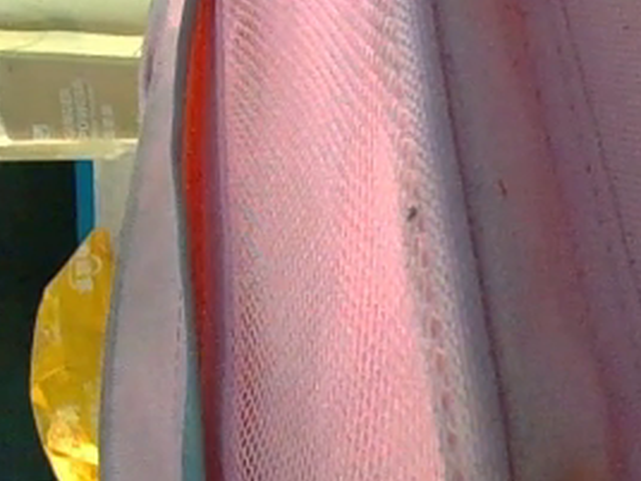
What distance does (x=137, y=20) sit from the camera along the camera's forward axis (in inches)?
18.08

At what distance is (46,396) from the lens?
52.8cm

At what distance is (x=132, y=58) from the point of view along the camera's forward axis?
1.510 ft

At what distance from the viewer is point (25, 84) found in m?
0.43

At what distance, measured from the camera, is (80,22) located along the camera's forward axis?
17.65 inches

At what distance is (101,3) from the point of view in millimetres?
447

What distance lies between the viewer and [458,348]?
3.13 inches
